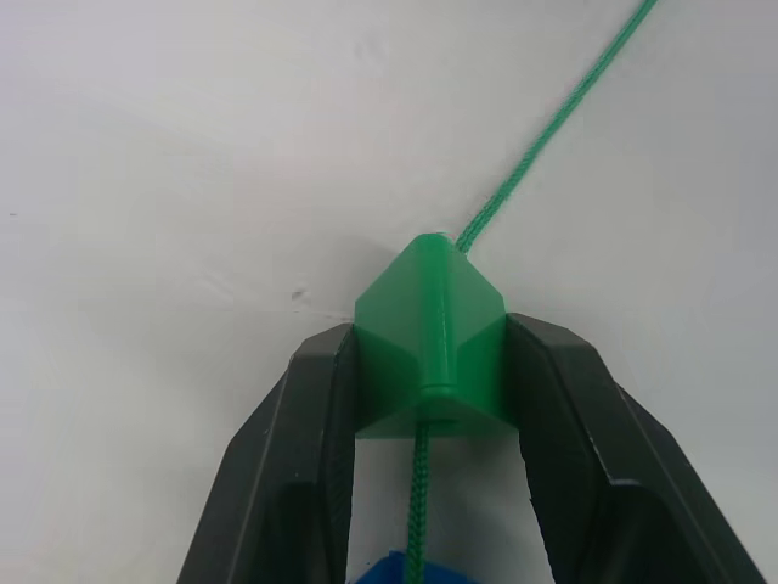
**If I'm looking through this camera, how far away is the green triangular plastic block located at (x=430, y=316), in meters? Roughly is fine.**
~0.07 meters

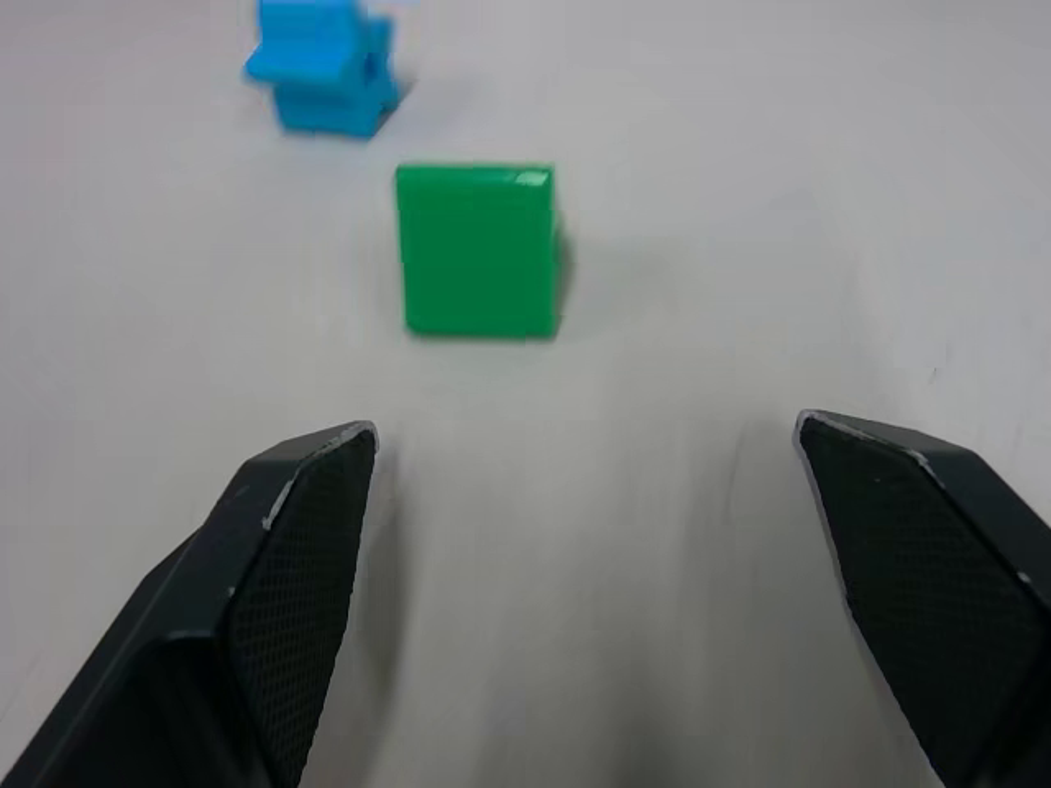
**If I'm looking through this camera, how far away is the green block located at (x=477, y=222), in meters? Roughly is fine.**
~0.12 meters

